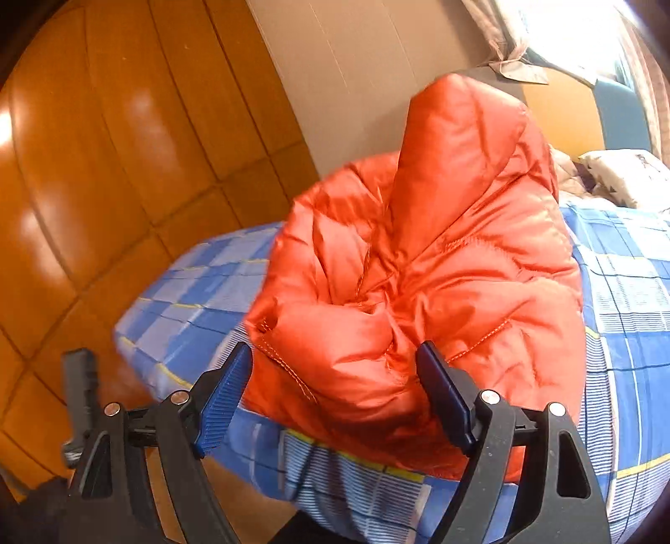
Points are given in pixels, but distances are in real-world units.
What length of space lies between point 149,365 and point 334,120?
154.9cm

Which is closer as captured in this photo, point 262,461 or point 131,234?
point 262,461

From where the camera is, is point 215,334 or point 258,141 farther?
point 258,141

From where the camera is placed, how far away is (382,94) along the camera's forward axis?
114.1 centimetres

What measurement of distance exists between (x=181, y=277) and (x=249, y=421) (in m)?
0.64

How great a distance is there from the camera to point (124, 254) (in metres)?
0.75

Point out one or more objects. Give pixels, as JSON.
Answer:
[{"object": "jacket", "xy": [440, 268]}, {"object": "glossy wooden wardrobe", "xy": [125, 146]}, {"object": "white patterned pillow", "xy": [624, 176]}]

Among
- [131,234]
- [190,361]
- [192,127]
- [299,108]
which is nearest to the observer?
[190,361]

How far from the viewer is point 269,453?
212 mm

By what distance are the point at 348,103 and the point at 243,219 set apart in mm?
908

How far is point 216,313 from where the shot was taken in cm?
46.5

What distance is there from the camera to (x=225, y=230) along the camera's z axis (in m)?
1.14

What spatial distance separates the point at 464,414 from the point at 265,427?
0.24 metres

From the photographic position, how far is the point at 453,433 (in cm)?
6.9

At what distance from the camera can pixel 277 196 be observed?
140.5cm

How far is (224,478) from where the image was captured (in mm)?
693

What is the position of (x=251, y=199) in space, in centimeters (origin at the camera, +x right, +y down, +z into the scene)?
(-43.2, -41.9, 125.3)

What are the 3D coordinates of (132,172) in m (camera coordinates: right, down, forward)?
(-0.792, -0.422, 0.715)
